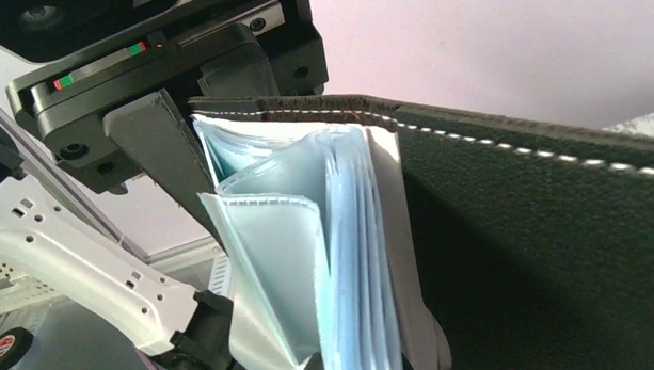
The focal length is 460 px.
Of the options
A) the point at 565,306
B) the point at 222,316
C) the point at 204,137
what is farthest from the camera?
the point at 222,316

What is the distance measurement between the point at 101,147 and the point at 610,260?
0.147m

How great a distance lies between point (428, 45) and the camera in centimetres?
61.0

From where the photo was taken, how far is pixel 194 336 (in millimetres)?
439

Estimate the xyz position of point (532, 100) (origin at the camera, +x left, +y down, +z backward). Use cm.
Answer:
(-30.3, -12.4, -66.1)

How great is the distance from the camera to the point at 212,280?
72.3cm

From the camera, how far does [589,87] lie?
25.60 inches

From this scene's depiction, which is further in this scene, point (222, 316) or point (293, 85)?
point (222, 316)

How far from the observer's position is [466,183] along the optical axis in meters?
0.078

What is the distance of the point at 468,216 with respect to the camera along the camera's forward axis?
79mm

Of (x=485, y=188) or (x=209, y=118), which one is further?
(x=209, y=118)

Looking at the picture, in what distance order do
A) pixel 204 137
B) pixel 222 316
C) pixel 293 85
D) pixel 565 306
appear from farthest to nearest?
1. pixel 222 316
2. pixel 293 85
3. pixel 204 137
4. pixel 565 306

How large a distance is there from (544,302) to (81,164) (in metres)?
0.145

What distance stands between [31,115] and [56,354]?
2.417 ft

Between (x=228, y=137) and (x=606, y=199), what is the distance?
91 millimetres

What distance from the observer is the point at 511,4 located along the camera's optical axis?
0.581m

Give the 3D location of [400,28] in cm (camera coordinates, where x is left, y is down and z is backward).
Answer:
(-9.6, -20.1, -59.7)

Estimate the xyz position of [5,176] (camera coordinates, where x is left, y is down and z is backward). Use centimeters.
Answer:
(25.8, -0.6, -38.3)

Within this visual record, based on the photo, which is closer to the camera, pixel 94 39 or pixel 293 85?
pixel 94 39

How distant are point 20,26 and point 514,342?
0.417 feet

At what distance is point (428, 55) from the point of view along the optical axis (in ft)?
2.032

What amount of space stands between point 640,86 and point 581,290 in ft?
2.422

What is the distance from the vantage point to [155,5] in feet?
0.461
